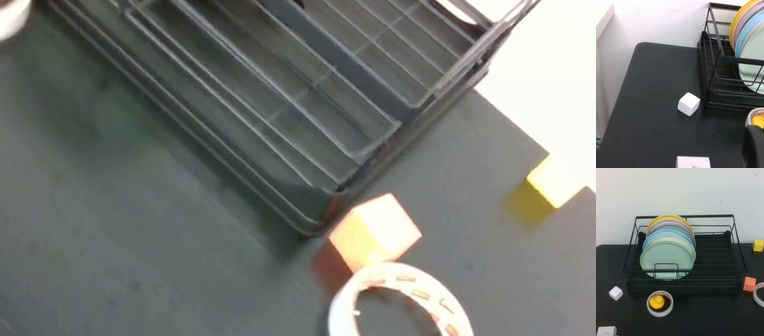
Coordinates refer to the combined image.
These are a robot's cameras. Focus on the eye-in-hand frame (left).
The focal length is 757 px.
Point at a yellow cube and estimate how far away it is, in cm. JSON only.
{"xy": [553, 182], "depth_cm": 62.7}
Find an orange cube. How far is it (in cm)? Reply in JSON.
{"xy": [370, 234], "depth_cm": 50.0}
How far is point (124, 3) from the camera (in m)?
0.546
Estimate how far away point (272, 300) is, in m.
0.490
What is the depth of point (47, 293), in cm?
44.1
